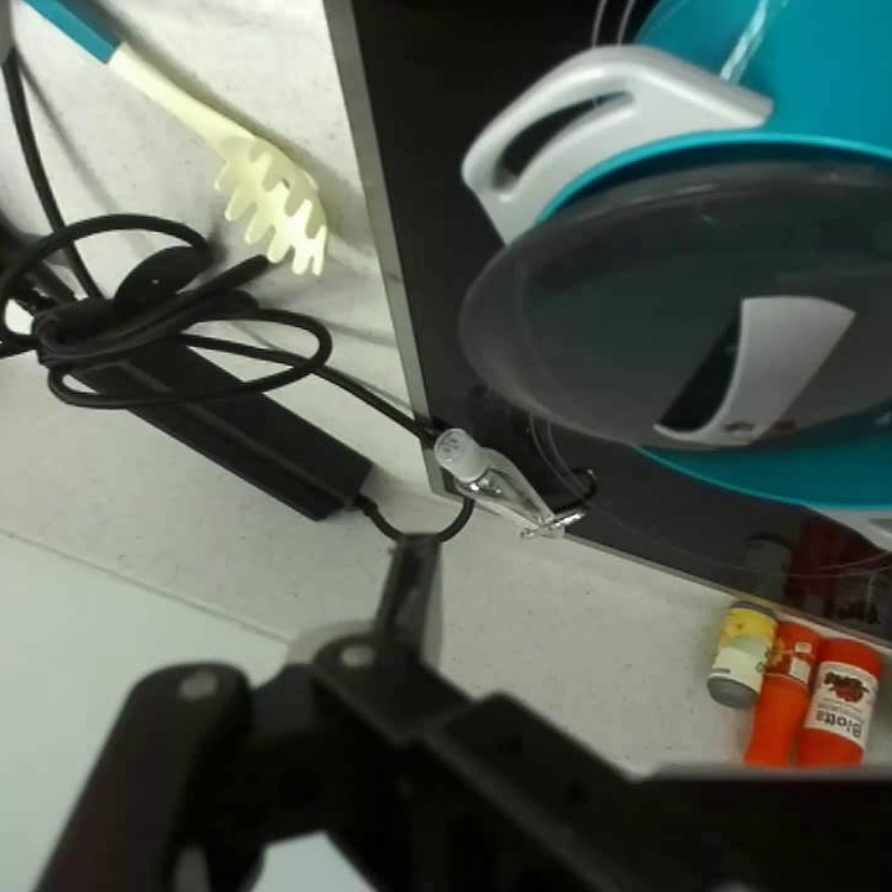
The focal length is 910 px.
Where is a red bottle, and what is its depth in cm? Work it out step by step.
Position in the image: (839, 703)
Opposite edges: (810, 700), (872, 714)
Size in pixels = √((872 − 810)² + (714 − 700)²) = 64 px
Actual size ≈ 3.1 cm
Distance = focal length × actual size ÷ size in pixels = 910 × 3.1 ÷ 64 = 44.1 cm
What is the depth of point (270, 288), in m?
0.403
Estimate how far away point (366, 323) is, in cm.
40.0
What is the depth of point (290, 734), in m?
0.111
